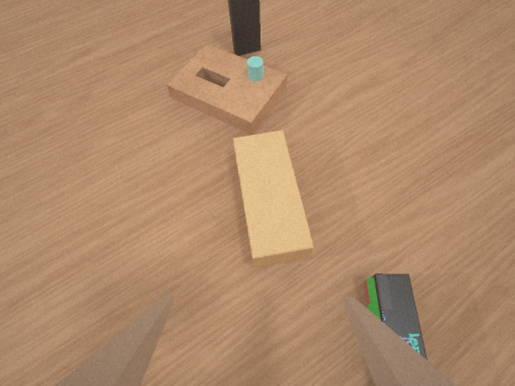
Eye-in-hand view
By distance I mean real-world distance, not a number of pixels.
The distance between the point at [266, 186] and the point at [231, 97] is 0.095 m.
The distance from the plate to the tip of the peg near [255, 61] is 0.015 m.
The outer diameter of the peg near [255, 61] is 0.013 m.
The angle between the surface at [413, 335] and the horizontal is 0 degrees.
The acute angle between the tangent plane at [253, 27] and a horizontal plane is 90 degrees.
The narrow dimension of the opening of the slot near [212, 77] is 0.012 m.
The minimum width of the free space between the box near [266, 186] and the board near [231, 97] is 0.018 m.
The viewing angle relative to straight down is 27 degrees.
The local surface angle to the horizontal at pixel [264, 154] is 0 degrees.
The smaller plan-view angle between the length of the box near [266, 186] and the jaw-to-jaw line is 80 degrees.
